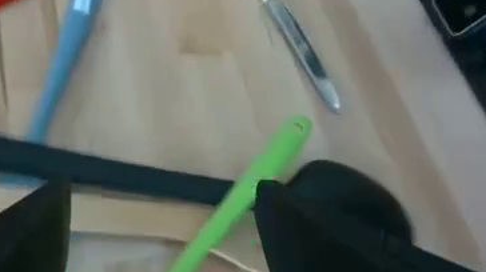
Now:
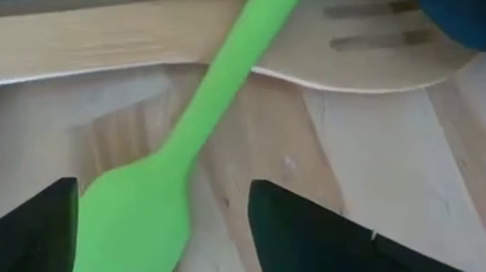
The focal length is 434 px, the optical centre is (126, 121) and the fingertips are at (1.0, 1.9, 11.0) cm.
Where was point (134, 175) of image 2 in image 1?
out of view
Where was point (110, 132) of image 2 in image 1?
[128, 271]
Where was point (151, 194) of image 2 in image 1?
out of view
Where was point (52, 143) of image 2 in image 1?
[94, 270]
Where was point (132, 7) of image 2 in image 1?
[151, 205]
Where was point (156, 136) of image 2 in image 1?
out of view
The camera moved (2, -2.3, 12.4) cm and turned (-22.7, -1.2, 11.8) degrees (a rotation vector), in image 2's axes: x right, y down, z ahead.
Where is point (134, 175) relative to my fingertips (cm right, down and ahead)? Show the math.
Match in image 1: out of view, so can't triangulate
Depth by eye ≈ 14.2 cm
Right of the camera = (x - centre x) · depth / focal length = (134 - 126) · 14.2 / 434 = 0.3 cm
Down from the camera = (y - centre y) · depth / focal length = (175 - 121) · 14.2 / 434 = 1.8 cm
From the fingertips = (right, down, depth) - fingertips = (0.3, 1.8, 14.2) - (1.0, 1.9, 11.0) = (-0.7, -0.1, 3.2) cm
Is that point where the fingertips would close? no
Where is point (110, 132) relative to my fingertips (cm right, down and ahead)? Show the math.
Match in image 1: (128, 271)
Lens distortion: small
Without the rotation = (128, 271) rotated by (22.7, 1.2, -11.8) degrees = (149, 90)
Shift in y = 90 - 132 = -42 px
Pixels from centre = 90 - 121 = -31 px
Depth = (focal length · move down - pixels from centre · move ahead) / shift = (434 · (-2.3) - (-31) · 12.4) / (-42) = (-998.2 - (-384.4)) / (-42) = -613.8 / (-42) = 14.6 cm
Right of the camera = (x - centre x) · depth / focal length = (110 - 126) · 14.6 / 434 = -0.5 cm
Down from the camera = (y - centre y) · depth / focal length = (132 - 121) · 14.6 / 434 = 0.4 cm
From the fingertips = (right, down, depth) - fingertips = (-0.5, 0.4, 14.6) - (1.0, 1.9, 11.0) = (-1.5, -1.5, 3.6) cm
Is that point where the fingertips would close? no
